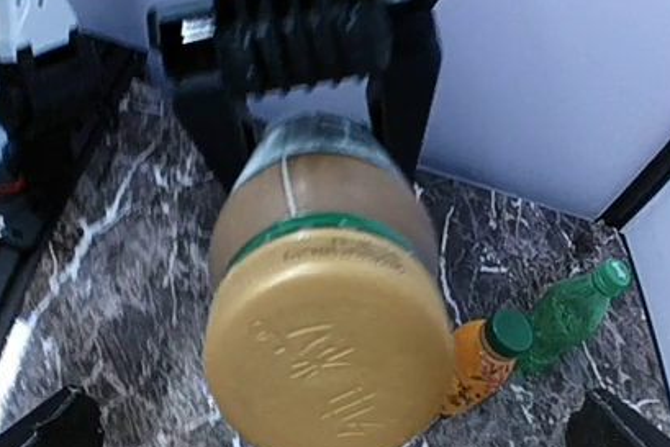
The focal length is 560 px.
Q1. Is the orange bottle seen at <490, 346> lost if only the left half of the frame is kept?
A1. yes

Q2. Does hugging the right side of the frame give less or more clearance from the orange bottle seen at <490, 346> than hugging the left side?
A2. less

